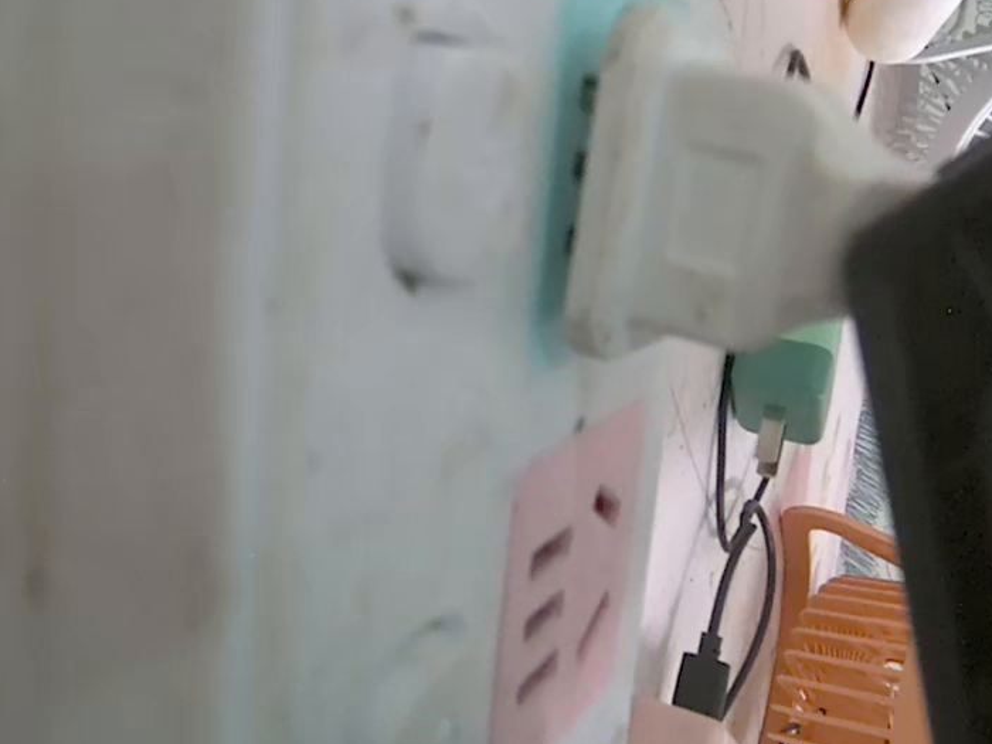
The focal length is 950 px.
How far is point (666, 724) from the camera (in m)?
0.230
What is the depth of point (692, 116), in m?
0.079
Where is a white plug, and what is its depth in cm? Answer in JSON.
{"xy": [741, 175], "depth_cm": 7.9}
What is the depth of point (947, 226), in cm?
6.9
